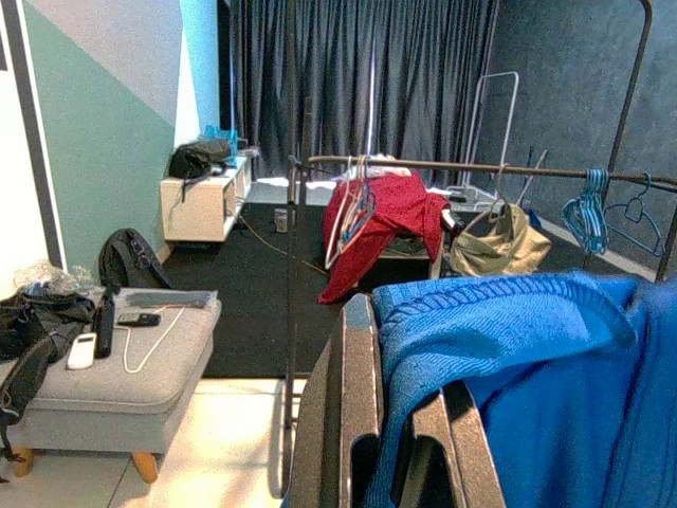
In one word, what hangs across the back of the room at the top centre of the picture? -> Curtain
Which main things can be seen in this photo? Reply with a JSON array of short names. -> ["blue cloth", "gripper", "clothes rack", "hangers", "red cloth", "khaki cloth", "grey ottoman", "backpack", "white cabinet", "dark curtain"]
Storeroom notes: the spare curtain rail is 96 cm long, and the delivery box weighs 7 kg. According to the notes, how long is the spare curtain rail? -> 96 cm long
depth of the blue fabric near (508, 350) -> 7.7 centimeters
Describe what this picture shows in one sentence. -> A gripper holds a piece of blue cloth near a metal clothes rack with hangers, in a room with a grey padded seat, a white cabinet and dark curtains.
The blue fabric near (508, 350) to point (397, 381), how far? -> 2.1 centimeters
